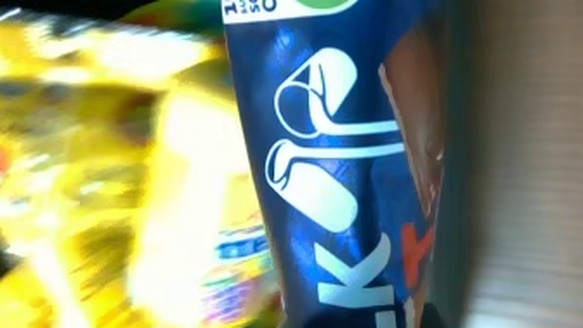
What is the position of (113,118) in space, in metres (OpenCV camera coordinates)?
(-0.068, -0.018, 0.225)

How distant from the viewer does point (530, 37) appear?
21.6cm

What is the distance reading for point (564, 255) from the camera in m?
0.233

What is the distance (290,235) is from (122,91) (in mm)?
183

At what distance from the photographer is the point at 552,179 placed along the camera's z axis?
22.7 cm

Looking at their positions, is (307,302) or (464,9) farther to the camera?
(464,9)

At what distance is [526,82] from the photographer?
0.724 feet

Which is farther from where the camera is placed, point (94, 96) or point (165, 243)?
point (94, 96)

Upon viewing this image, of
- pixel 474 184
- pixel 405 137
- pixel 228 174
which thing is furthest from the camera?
pixel 474 184

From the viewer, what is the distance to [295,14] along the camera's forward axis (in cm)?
5.6

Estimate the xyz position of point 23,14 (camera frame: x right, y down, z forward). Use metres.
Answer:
(-0.103, -0.058, 0.226)

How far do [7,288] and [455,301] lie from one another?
0.192m

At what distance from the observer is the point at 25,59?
22.9 centimetres

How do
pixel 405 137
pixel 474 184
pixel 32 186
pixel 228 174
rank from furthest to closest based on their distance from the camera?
pixel 474 184, pixel 32 186, pixel 228 174, pixel 405 137

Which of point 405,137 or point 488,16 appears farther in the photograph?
point 488,16

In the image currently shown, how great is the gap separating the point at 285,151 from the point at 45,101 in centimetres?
19.1

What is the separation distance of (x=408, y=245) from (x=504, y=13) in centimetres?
18.5

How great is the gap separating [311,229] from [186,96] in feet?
0.430

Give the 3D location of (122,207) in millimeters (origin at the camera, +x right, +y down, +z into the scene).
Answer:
(-64, 16, 223)

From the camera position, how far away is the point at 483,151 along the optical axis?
23.5cm

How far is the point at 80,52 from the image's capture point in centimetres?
22.9

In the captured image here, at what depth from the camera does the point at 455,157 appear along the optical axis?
0.787ft

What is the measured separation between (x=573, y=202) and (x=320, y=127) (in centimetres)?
20.4
